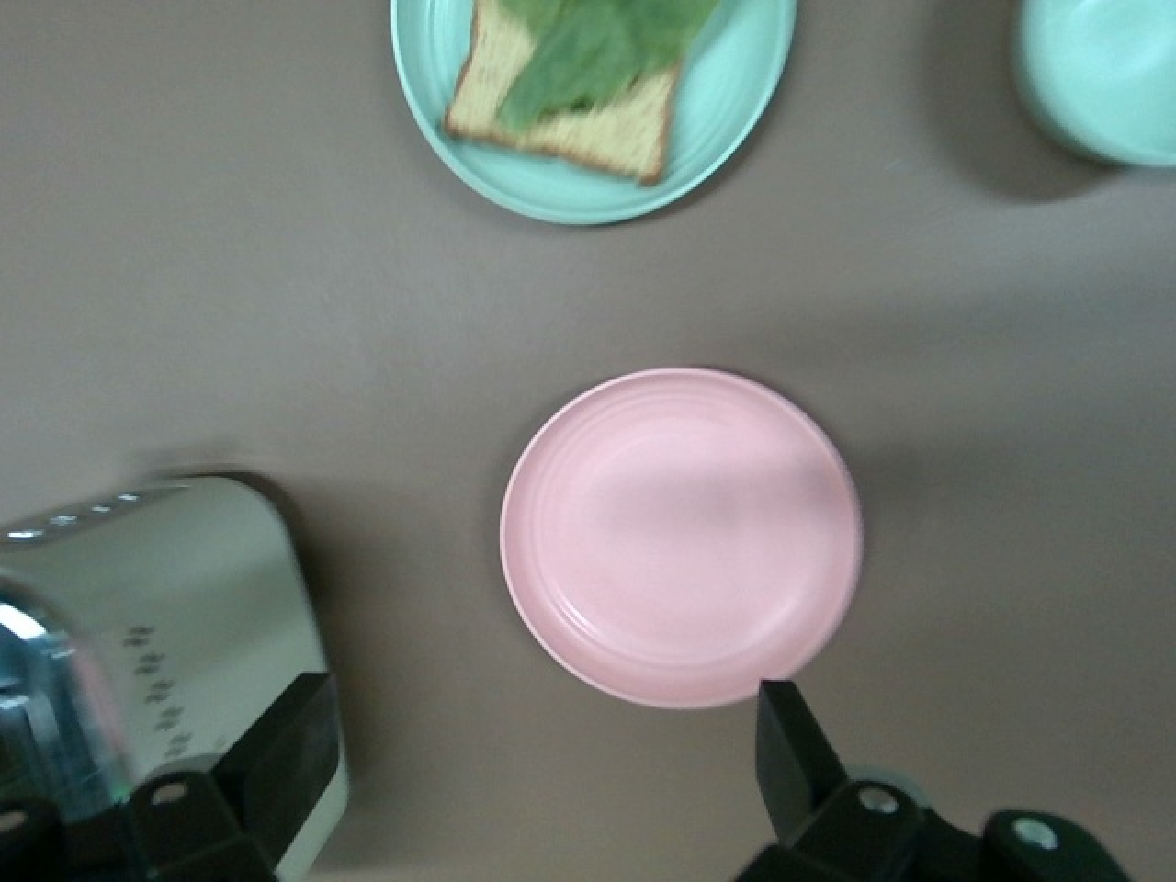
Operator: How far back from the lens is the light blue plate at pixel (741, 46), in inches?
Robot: 13.9
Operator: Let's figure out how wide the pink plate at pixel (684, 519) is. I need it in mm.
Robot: 204
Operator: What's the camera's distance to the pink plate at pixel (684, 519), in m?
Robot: 0.417
